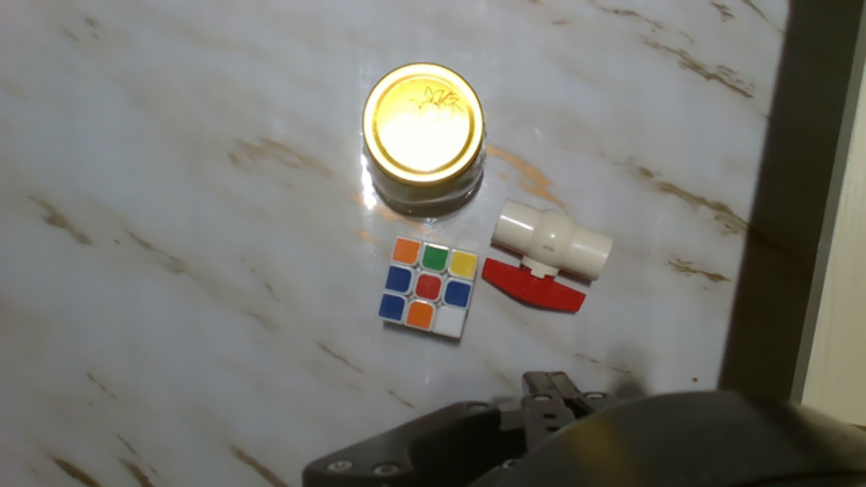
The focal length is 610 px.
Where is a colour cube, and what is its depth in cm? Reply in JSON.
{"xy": [430, 271], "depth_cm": 38.2}
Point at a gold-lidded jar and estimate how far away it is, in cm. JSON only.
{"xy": [422, 108], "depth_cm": 35.5}
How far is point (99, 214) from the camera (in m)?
0.439
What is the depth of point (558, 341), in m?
0.436
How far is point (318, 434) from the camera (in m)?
0.431
